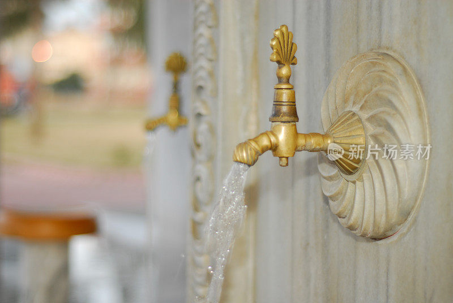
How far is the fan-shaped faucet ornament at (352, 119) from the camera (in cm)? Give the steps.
Edges: (237, 145), (418, 204)
Actual span ≈ 16.9 cm
Span in the image = √((418 - 237)² + (204 - 145)²) = 190 px
Focal length ≈ 1110 px
Depth = focal length × actual span / span in the image = 1110 × 16.9 / 190 = 98.7 cm
